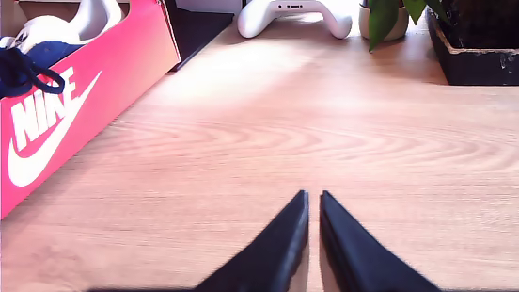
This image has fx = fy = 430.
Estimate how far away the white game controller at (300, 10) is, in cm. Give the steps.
True size ≈ 14.4 cm
Opposite edges: (243, 10), (347, 11)
Apparent size = √((347 - 243)² + (11 - 10)²) = 104 px
Distance = focal length · true size / apparent size = 430 · 14.4 / 104 = 59.5 cm
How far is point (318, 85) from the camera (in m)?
0.470
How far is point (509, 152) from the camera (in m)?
0.355
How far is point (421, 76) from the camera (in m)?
0.471
